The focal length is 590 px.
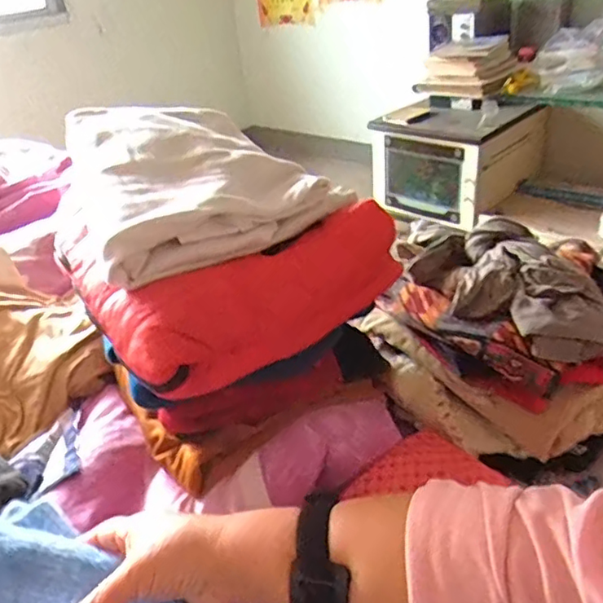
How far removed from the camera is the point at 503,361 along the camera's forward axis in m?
0.504

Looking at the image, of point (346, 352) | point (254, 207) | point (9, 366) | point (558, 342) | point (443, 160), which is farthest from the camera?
point (443, 160)

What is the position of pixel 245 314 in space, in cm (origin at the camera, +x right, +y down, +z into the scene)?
(-4.0, 0.9, 42.4)

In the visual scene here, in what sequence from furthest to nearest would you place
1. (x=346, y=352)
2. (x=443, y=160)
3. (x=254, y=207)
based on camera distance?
(x=443, y=160) > (x=346, y=352) > (x=254, y=207)

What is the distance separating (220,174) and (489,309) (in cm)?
27.6

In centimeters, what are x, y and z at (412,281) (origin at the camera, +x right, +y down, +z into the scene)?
(11.8, -2.1, 62.5)

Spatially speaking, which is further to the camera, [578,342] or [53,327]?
[53,327]

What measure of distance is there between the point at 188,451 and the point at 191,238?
0.195 metres

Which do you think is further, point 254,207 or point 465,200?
point 465,200

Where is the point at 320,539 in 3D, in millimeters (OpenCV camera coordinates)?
(11, 137, 339)

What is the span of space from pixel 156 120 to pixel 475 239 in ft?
1.114

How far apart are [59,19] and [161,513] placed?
8.547 feet

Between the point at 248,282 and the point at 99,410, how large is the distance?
11.17 inches

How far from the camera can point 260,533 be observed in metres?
0.347

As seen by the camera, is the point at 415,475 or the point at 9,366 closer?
the point at 415,475

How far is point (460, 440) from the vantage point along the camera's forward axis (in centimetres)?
56.1

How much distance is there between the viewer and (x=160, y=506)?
509 mm

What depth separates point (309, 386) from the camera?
535 millimetres

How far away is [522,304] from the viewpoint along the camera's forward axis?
52.8cm

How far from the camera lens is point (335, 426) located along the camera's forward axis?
0.535 meters

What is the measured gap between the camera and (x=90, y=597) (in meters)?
0.359

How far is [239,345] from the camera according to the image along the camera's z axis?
1.424ft

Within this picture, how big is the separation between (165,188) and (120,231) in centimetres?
6.0
